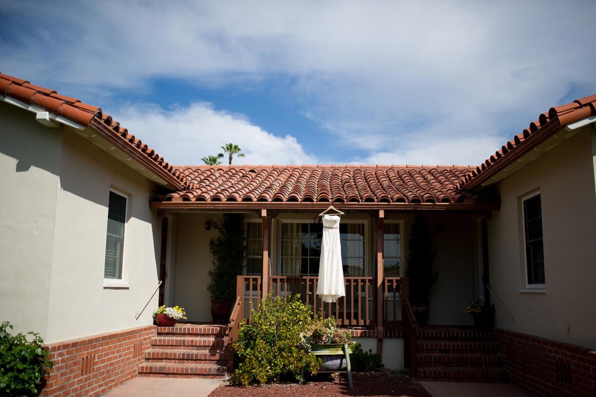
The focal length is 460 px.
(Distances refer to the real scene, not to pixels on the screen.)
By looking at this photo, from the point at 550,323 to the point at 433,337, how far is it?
255 cm

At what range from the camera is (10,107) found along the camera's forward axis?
6.21 m

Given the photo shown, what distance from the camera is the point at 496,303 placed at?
898 cm

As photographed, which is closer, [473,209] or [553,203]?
[553,203]

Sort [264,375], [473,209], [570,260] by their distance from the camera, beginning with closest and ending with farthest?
[570,260] → [264,375] → [473,209]

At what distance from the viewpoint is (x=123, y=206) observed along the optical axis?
27.0 ft

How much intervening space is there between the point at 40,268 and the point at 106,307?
1.74 meters

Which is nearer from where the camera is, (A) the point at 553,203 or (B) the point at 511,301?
(A) the point at 553,203

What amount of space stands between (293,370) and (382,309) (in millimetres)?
2610

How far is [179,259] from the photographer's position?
36.8 ft

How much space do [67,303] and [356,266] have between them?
265 inches

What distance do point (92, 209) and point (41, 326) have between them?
1902 millimetres

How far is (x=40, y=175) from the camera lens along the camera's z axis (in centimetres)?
601

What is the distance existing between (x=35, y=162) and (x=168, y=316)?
426cm

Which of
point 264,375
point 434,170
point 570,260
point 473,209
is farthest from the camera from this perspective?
point 434,170

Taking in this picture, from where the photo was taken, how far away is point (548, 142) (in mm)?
6426

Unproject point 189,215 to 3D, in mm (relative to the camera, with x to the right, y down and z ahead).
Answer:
(-2689, 424, 11328)

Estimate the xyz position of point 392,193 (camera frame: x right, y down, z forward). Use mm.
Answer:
(1899, -106, 9156)

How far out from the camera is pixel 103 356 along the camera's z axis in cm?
690

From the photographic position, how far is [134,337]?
8086 millimetres

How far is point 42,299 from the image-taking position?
225 inches

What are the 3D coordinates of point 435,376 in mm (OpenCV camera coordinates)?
(2434, 3148, 8078)

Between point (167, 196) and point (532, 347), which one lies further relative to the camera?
point (167, 196)
